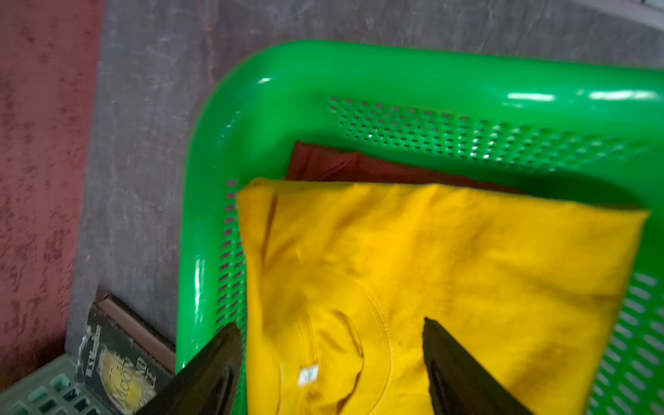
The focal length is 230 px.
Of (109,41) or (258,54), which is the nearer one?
(258,54)

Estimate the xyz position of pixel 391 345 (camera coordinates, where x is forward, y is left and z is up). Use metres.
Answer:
(0.162, -0.044, -0.091)

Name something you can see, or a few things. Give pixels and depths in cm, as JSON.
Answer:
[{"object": "bright green basket", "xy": [287, 71], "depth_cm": 10.4}, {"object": "dark red t-shirt", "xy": [341, 165], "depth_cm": 17.7}]

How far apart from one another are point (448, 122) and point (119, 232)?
383 mm

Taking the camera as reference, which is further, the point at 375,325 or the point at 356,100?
the point at 375,325

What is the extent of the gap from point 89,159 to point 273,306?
0.319m

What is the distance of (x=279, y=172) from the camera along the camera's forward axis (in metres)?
0.175

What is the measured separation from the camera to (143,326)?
0.304 m

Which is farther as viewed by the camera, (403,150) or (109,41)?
(109,41)

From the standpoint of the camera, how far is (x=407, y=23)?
0.171 meters

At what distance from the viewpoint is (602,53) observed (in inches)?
5.65

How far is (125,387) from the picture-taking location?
0.314 m

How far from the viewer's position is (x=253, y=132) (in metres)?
0.133

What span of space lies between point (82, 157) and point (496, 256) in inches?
18.07

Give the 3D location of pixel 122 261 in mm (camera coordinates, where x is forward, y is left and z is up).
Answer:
(306, 271, -69)

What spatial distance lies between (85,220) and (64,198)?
0.034 meters

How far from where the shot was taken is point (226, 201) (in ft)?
0.466

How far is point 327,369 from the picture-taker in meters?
0.168
